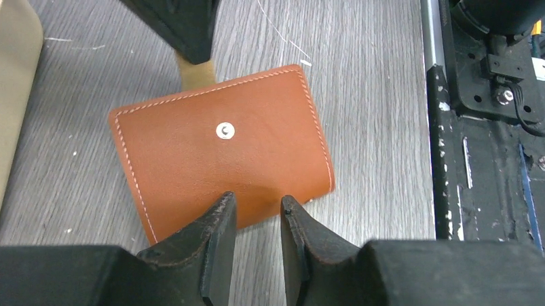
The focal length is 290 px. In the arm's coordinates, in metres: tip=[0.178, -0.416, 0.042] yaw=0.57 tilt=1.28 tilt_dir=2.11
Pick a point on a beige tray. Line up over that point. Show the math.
Beige tray: at (5, 66)
Going straight down, the gripper lands at: (257, 200)
Error right in the picture ≈ -0.133 m
Error up in the picture ≈ 0.064 m
Picture right, in the arm's axes = (cos(yaw), sin(yaw)) = (cos(0.57), sin(0.57)) = (0.842, 0.540)
Picture up, in the arm's axes = (-sin(yaw), cos(yaw)) = (-0.540, 0.842)
Move = error right × picture right + error up × picture up = -0.133 × (0.842, 0.540) + 0.064 × (-0.540, 0.842) = (-0.147, -0.018) m
Goal = tip + move = (0.178, -0.416) + (-0.147, -0.018) = (0.031, -0.434) m
Distance to move = √((-0.147)² + (-0.018)²) = 0.148 m
Lined up to begin with (within 0.02 m)? 0.148 ≥ 0.02, so no
